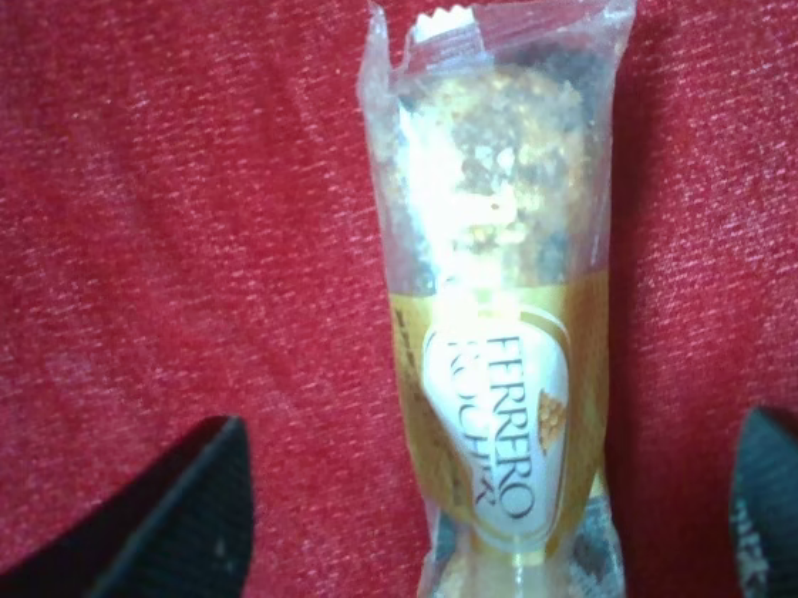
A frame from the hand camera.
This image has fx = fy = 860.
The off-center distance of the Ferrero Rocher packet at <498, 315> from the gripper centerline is 0.1 inches right.
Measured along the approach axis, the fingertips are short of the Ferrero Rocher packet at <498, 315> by 0.7 inches.
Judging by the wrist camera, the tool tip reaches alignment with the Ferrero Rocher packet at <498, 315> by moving up.
